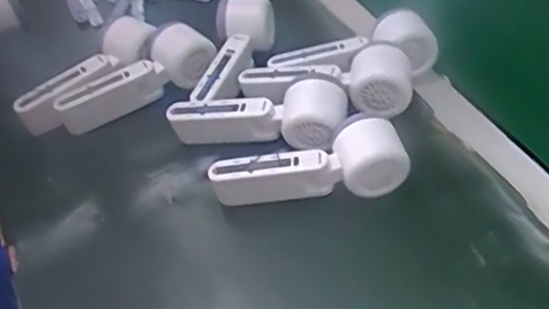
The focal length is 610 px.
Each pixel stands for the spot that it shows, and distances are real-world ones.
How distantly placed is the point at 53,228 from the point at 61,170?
0.270 feet

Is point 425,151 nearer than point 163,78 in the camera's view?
Yes

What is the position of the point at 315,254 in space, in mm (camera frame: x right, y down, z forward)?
(34, 83, 506)

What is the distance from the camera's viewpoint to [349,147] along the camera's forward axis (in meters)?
0.509

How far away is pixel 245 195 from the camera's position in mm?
514

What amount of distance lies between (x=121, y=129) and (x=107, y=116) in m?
0.020

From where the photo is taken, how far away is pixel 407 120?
567 millimetres

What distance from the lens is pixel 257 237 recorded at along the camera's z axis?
0.524 m

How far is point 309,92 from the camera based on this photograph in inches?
20.85

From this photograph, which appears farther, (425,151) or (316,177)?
(425,151)

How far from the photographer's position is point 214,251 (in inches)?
20.34

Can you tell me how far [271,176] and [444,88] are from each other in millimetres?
237

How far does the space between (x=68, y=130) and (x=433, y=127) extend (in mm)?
355

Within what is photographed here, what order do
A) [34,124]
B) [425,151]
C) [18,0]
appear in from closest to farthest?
[425,151]
[34,124]
[18,0]

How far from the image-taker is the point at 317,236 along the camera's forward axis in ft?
1.689

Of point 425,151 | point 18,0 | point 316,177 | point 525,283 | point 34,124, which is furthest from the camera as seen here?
point 18,0

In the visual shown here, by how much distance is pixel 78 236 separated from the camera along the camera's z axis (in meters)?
0.534

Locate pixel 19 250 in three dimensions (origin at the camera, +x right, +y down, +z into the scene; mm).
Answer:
(-217, 82, 538)

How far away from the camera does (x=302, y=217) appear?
52.5cm

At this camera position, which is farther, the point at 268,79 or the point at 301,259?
the point at 268,79

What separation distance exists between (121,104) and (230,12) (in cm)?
14.2

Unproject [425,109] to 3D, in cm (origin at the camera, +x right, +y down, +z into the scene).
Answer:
(14.1, -4.2, 56.6)

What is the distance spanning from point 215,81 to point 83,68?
12.7 cm
